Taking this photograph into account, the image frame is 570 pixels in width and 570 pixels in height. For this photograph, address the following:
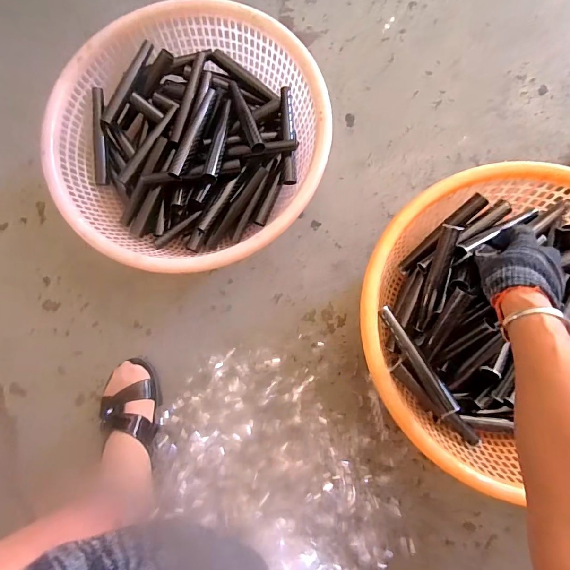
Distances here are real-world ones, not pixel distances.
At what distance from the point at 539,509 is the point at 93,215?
590mm

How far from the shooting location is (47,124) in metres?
0.515

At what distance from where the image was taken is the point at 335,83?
2.128 feet

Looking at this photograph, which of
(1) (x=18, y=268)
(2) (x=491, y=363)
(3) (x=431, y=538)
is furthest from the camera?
(1) (x=18, y=268)

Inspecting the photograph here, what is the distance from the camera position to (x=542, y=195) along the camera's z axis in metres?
0.528

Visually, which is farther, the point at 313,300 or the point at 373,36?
the point at 373,36

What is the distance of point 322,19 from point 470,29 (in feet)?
0.858

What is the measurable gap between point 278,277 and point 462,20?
56.5 centimetres

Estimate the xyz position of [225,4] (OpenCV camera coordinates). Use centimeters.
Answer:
(-8.7, -41.1, 53.3)

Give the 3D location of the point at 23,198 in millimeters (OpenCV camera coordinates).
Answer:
(-459, -152, 631)

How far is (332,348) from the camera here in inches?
23.21

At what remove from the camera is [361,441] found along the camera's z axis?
0.548m

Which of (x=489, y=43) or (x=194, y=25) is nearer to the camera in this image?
(x=194, y=25)

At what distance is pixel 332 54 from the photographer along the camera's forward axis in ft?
2.153

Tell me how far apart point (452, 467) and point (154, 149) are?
1.927 feet

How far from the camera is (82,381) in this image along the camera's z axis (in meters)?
0.592

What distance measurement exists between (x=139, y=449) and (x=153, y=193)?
0.376 metres

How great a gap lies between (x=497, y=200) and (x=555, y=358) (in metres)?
0.283

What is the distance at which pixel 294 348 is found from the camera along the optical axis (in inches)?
23.11

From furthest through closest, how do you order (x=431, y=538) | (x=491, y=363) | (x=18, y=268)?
(x=18, y=268) → (x=431, y=538) → (x=491, y=363)

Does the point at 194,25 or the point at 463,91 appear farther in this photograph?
the point at 463,91

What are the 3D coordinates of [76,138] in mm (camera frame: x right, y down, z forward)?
(-323, -227, 556)

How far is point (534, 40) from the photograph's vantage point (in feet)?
2.124
